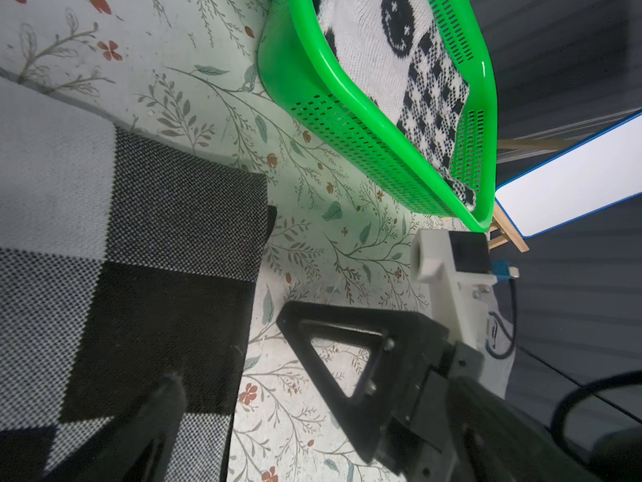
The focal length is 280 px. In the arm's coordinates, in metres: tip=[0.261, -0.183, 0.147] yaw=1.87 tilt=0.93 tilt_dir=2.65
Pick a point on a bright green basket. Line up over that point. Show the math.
Bright green basket: pixel (307, 82)
Spot straight below the gripper: (190, 336)
Gap right in the image ≈ 0.062 m
Gap up in the image ≈ 0.167 m
Image right, in the arm's axes = (cos(yaw), sin(yaw)) = (cos(1.87), sin(1.87)) = (-0.295, 0.956)
Image up, in the arm's axes = (-sin(yaw), cos(yaw)) = (-0.956, -0.295)
Move = gap right * image right + gap up * image up = 0.062 * (-0.295, 0.956) + 0.167 * (-0.956, -0.295) = (-0.178, 0.010) m
New position = tip + move = (0.261, -0.183) + (-0.178, 0.010) = (0.083, -0.173) m
Distance to move = sqrt((-0.178)^2 + 0.010^2) = 0.178 m
Already lined up (within 0.02 m)? 0.178 >= 0.02, so no
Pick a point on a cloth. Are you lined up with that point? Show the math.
Cloth: pixel (376, 20)
Spot straight below the gripper: (190, 336)
Gap right in the image ≈ 0.157 m
Gap up in the image ≈ 0.275 m
Image right, in the arm's axes = (cos(yaw), sin(yaw)) = (cos(1.87), sin(1.87)) = (-0.295, 0.956)
Image up, in the arm's axes = (-sin(yaw), cos(yaw)) = (-0.956, -0.295)
Move = gap right * image right + gap up * image up = 0.157 * (-0.295, 0.956) + 0.275 * (-0.956, -0.295) = (-0.309, 0.069) m
New position = tip + move = (0.261, -0.183) + (-0.309, 0.069) = (-0.048, -0.114) m
Distance to move = sqrt((-0.309)^2 + 0.069^2) = 0.317 m
Lined up (within 0.02 m)? 0.317 >= 0.02, so no
